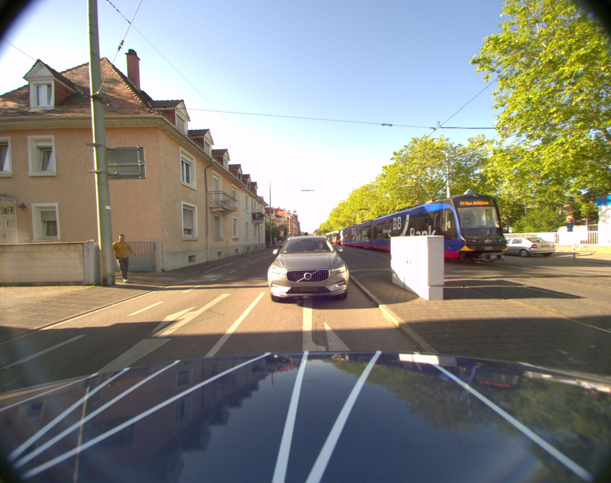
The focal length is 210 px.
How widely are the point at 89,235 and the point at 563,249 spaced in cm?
3088

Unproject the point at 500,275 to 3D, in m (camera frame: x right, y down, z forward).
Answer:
(7.16, 1.16, 7.94)

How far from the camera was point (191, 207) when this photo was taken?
1346cm

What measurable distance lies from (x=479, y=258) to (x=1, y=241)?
23426 mm

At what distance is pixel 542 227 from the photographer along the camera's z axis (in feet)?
70.8

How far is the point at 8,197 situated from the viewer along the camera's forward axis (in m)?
10.6

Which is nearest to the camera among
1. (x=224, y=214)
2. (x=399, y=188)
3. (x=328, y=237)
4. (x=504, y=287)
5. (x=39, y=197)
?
(x=504, y=287)

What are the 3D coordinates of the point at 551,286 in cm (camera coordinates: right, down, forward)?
(689, 121, 603)

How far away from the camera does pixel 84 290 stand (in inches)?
279

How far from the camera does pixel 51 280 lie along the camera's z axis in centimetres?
720

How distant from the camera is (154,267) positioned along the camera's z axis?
33.9 ft

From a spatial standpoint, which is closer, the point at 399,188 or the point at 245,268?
the point at 245,268

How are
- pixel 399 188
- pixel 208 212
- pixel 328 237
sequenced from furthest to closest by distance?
pixel 328 237
pixel 399 188
pixel 208 212

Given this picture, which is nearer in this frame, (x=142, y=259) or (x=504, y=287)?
(x=504, y=287)

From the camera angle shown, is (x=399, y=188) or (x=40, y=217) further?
(x=399, y=188)

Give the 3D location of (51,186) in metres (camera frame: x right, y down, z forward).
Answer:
(-12.52, -2.83, 10.53)

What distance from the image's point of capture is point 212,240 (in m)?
16.2

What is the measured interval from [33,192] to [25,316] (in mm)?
9814

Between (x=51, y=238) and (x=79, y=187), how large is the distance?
3127 millimetres

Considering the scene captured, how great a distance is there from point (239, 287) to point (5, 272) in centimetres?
770

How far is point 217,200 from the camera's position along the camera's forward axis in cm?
1781

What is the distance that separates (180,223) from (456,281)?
13395 mm

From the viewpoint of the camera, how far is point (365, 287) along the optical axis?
22.1 ft
